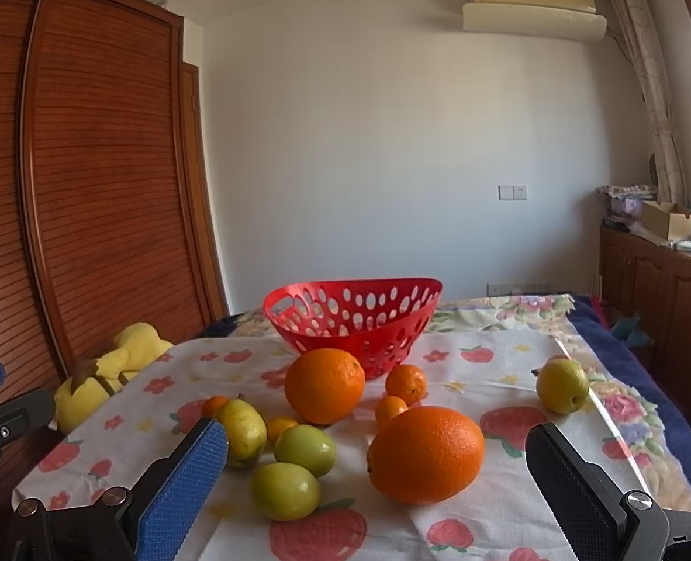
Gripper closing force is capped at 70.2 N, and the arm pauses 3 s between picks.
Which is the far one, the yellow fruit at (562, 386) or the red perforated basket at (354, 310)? the red perforated basket
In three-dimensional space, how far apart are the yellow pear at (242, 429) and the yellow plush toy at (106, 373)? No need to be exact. 555 mm
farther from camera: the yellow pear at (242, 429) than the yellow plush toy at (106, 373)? no
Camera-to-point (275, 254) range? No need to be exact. 2382 mm
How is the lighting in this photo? The room has soft, fairly dim light, with the wall looking brighter in the middle than at its right edge.
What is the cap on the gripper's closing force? The closing force is capped at 70.2 N.
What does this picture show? A gripper's two jaws reach over a table covered with a patterned cloth, where assorted fruit lies in front of a basket in a bedroom-like room.
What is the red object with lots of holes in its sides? It is a basket that looks like plastic.
